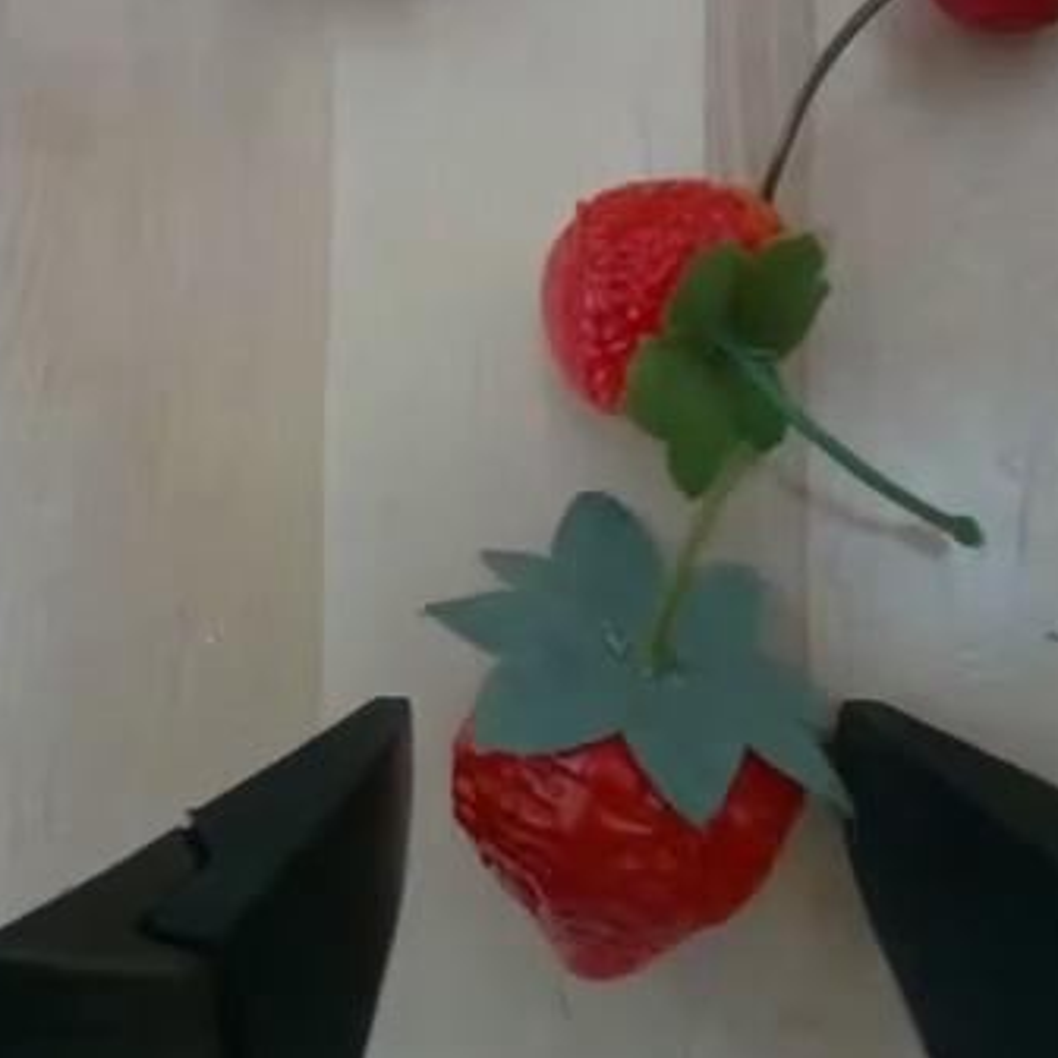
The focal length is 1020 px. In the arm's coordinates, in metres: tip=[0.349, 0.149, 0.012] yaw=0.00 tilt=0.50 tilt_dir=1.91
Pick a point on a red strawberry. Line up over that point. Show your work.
Red strawberry: pixel (618, 823)
Spot straight below the gripper: (628, 742)
Gap right in the image ≈ 0.001 m
Gap up in the image ≈ -0.005 m
Image right, in the arm's axes = (cos(yaw), sin(yaw)) = (cos(0.00), sin(0.00)) = (1.000, 0.000)
Image up, in the arm's axes = (-sin(yaw), cos(yaw)) = (0.000, 1.000)
Move = gap right × image right + gap up × image up = 0.001 × (1.000, 0.000) + (-0.005) × (0.000, 1.000) = (0.001, -0.005) m
Goal = tip + move = (0.349, 0.149) + (0.001, -0.005) = (0.350, 0.144) m
Distance to move = √(0.001² + (-0.005)²) = 0.005 m
Already lined up (within 0.02 m)? 0.005 < 0.02, so yes
